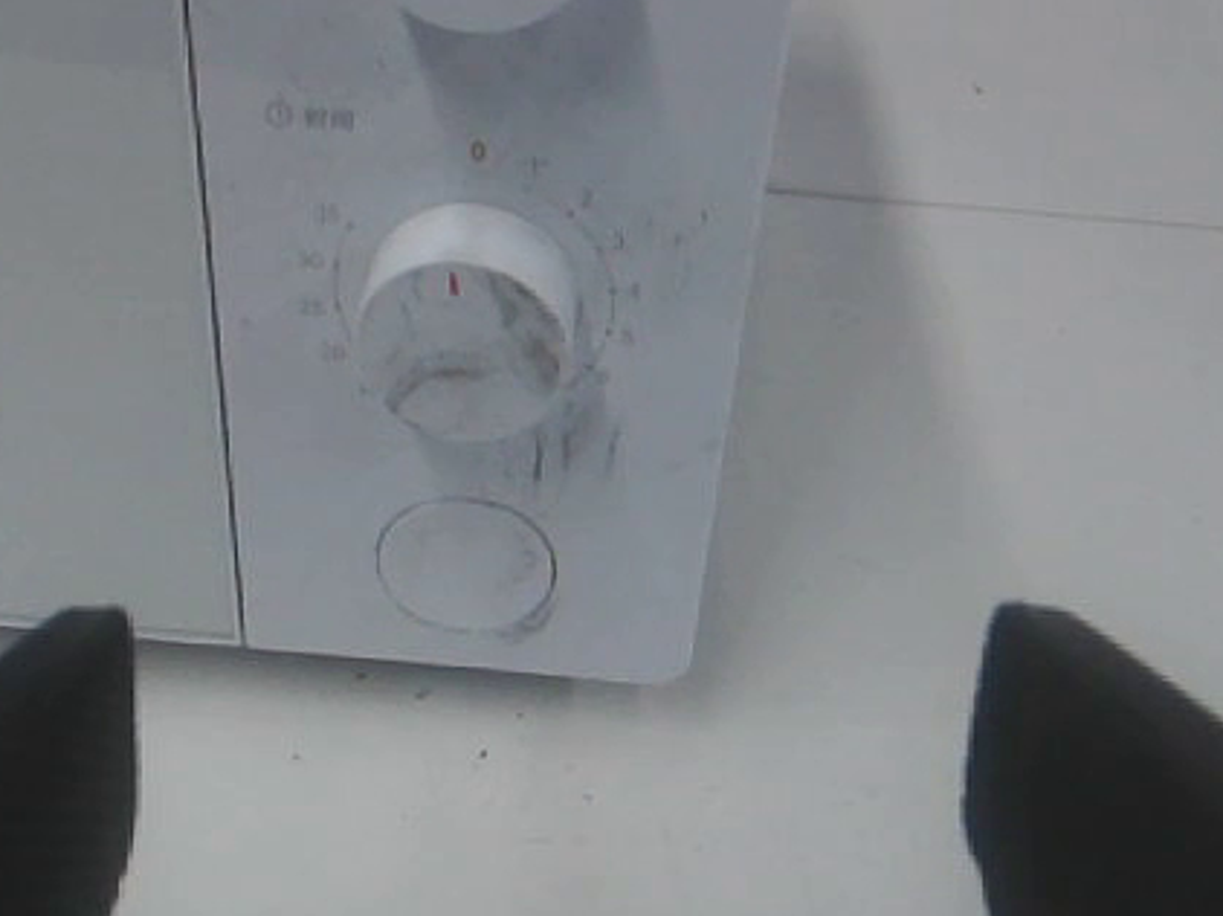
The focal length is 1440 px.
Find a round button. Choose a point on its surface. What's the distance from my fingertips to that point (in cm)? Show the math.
Where the fingertips would meet: pixel (561, 710), depth ~ 12.0 cm
Round button: pixel (465, 563), depth ~ 28.6 cm
Ahead = object depth - fingertip depth = 28.6 - 12.0 = 16.6 cm
Right of the fingertips ~ -1.9 cm
Down from the fingertips ~ 1.4 cm
Total distance = sqrt(ahead**2 + right**2 + down**2) = sqrt(16.6**2 + (-1.9)**2 + 1.4**2) = 16.8 cm
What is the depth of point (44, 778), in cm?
9.8
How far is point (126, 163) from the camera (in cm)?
24.3
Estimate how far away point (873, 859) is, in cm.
29.2
